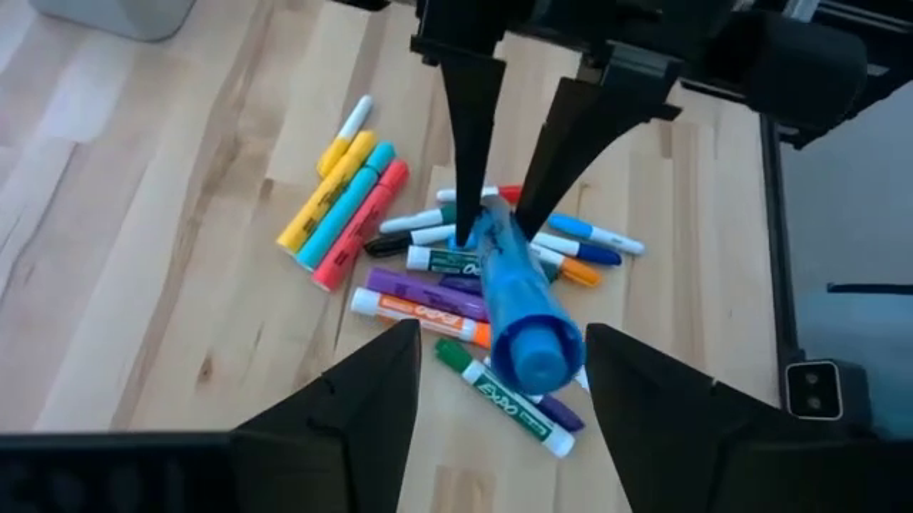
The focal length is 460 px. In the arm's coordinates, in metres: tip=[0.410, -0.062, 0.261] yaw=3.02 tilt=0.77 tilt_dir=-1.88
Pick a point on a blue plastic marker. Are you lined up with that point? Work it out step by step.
Blue plastic marker: pixel (331, 227)
Where the gripper would land, going straight down: (503, 341)
Error right in the image ≈ -0.071 m
Error up in the image ≈ 0.136 m
Image right, in the arm's axes = (cos(yaw), sin(yaw)) = (cos(3.02), sin(3.02)) = (-0.993, 0.121)
Image up, in the arm's axes = (-sin(yaw), cos(yaw)) = (-0.121, -0.993)
Move = error right × image right + error up × image up = -0.071 × (-0.993, 0.121) + 0.136 × (-0.121, -0.993) = (0.054, -0.144) m
Goal = tip + move = (0.410, -0.062) + (0.054, -0.144) = (0.464, -0.206) m
Distance to move = √(0.054² + (-0.144)²) = 0.154 m
Lined up (within 0.02 m)? 0.154 ≥ 0.02, so no
